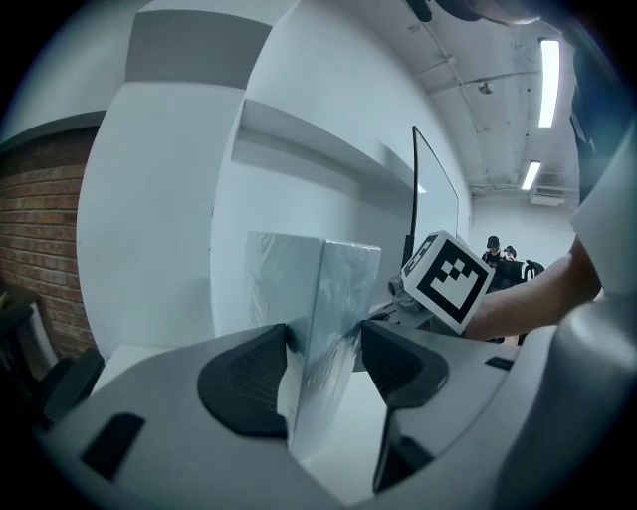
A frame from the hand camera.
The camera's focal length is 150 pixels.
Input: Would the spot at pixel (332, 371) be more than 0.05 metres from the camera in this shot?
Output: Yes
